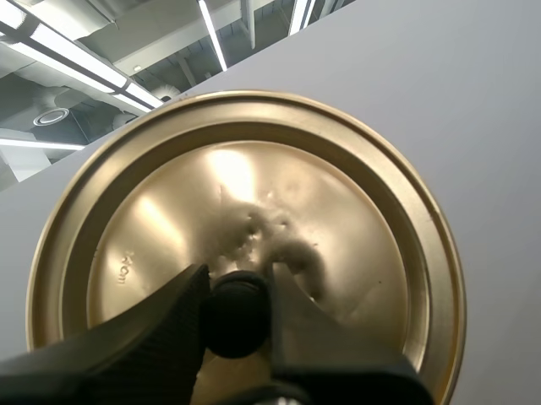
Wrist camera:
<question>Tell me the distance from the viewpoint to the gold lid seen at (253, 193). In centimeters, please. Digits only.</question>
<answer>15.2</answer>
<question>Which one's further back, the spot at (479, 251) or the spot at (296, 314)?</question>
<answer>spot at (479, 251)</answer>
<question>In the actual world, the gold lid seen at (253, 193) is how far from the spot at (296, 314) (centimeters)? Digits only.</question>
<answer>8.1</answer>
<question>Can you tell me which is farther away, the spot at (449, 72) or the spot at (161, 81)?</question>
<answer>spot at (161, 81)</answer>
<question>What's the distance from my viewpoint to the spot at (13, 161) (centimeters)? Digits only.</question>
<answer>323.5</answer>
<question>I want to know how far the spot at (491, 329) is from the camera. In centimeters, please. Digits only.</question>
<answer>47.9</answer>
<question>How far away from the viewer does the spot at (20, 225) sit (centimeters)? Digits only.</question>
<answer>42.8</answer>
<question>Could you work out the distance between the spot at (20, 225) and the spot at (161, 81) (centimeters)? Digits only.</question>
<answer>375.1</answer>
